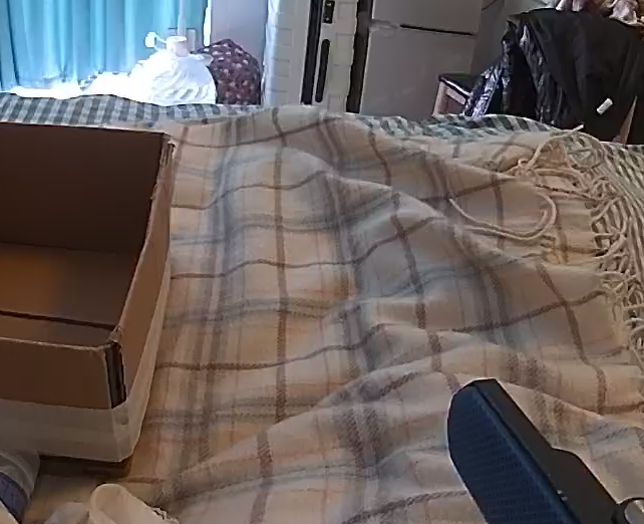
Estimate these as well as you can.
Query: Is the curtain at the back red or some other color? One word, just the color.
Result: Teal
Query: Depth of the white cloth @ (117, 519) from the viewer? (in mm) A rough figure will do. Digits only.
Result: 265
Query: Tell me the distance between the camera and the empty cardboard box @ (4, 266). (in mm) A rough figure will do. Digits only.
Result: 454
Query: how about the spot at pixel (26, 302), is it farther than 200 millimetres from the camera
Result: Yes.
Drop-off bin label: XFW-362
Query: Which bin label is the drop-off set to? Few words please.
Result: Bin label XFW-362
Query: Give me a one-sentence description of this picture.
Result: A wrist-camera view over a bed or similar surface covered with a fringed plaid blanket, with an open box on the left, a dark gripper finger at lower right, and a room with a curtain and dark jacket behind.
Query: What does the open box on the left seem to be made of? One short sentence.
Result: It looks like brown cardboard.
